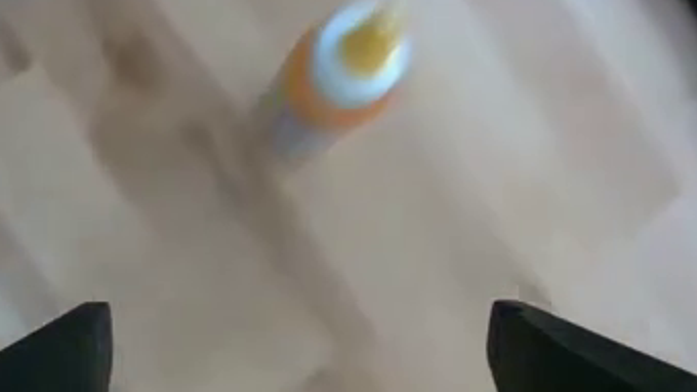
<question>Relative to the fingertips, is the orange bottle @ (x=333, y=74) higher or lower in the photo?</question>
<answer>higher</answer>
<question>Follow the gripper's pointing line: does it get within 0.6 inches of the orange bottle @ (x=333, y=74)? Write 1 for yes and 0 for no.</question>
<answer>0</answer>
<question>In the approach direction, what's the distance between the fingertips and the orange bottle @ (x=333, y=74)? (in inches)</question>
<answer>4.1</answer>
